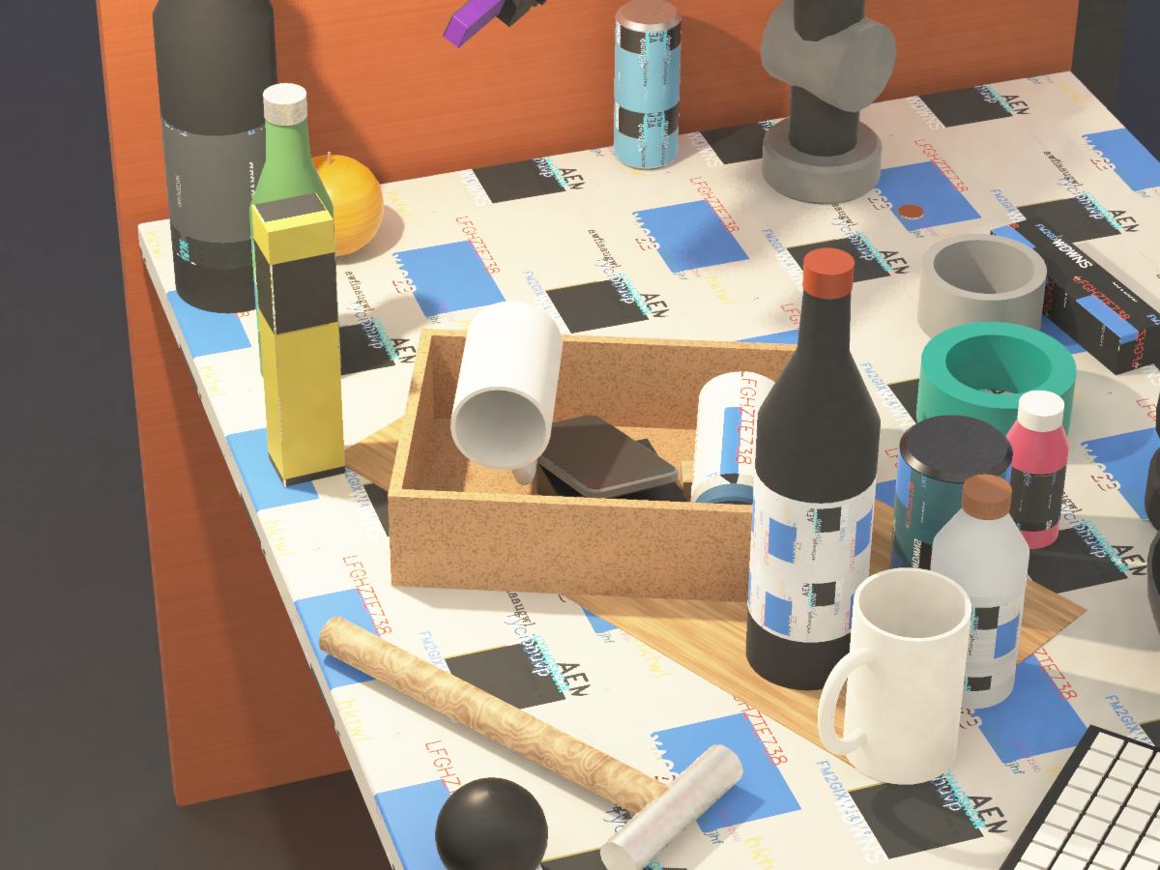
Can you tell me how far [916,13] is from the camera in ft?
8.283

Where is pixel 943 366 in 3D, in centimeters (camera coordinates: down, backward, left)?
(-4.9, -212.7, -26.0)

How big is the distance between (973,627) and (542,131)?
76.9cm

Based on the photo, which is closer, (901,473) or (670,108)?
(901,473)

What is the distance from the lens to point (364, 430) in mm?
2141

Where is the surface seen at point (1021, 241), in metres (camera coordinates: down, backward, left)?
(-0.149, -2.292, -0.340)

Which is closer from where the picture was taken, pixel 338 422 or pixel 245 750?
pixel 338 422

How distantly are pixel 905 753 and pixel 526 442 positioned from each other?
349 millimetres

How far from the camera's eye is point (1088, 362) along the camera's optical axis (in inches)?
87.37

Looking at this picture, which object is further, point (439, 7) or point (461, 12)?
point (439, 7)

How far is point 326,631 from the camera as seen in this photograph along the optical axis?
1.920 metres

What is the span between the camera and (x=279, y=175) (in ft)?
6.862

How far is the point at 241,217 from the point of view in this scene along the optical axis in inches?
87.37

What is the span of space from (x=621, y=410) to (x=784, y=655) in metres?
0.302

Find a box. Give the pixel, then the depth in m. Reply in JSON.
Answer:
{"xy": [300, 337], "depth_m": 2.019}

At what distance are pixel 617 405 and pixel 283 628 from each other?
0.651m

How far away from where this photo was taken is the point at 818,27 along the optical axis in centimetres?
232.7

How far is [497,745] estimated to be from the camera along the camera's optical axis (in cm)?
186.5
